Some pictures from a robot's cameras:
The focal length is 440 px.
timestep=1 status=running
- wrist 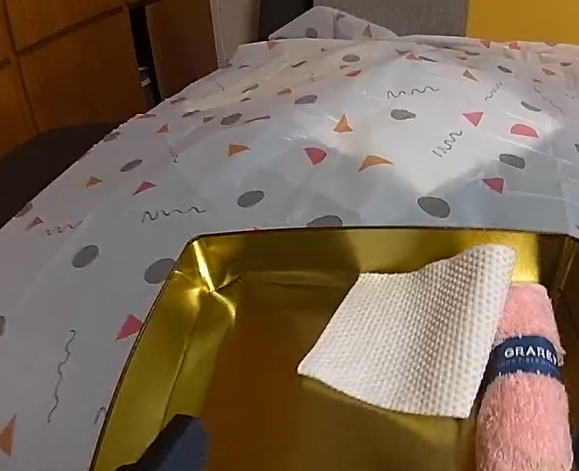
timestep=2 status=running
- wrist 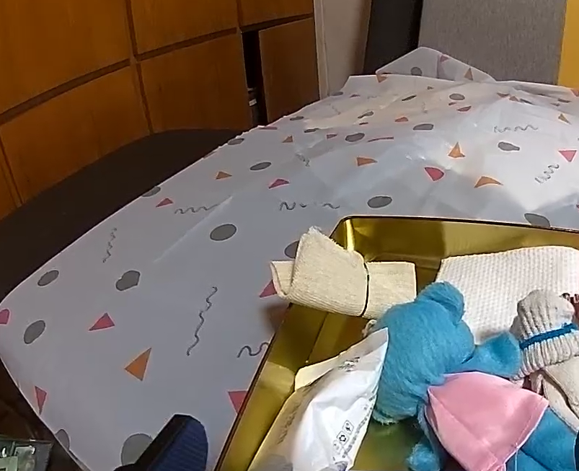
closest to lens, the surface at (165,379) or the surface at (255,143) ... the surface at (165,379)
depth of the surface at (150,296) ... 414 millimeters
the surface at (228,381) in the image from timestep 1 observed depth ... 269 millimeters
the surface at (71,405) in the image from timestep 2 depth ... 317 millimeters
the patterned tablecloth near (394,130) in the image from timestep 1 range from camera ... 474 millimeters
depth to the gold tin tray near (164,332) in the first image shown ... 269 millimeters
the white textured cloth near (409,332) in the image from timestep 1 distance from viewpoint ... 251 millimeters
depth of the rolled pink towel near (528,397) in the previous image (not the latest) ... 180 millimeters
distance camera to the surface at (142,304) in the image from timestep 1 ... 348 millimeters
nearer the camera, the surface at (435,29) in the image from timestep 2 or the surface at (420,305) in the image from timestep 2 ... the surface at (420,305) in the image from timestep 2
